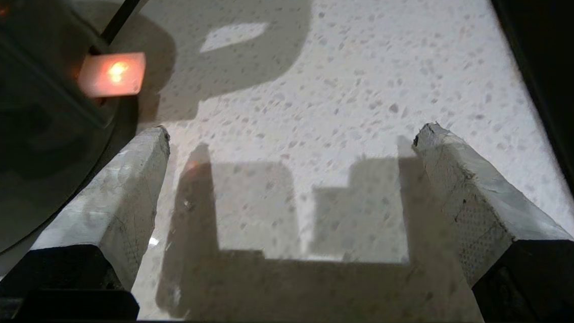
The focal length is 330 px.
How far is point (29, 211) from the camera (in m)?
0.128
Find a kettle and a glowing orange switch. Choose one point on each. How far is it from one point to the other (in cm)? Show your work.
Kettle: pixel (2, 119), depth ≈ 10.2 cm
Glowing orange switch: pixel (113, 74), depth ≈ 12.6 cm
Offset across the image ≈ 3.1 cm
Depth offset = 12.6 − 10.2 = 2.4 cm
Total distance = √(offset across the image² + depth offset²) = √(3.1² + 2.4²) = 3.9 cm
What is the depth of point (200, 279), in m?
0.123
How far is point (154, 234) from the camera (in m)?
0.134
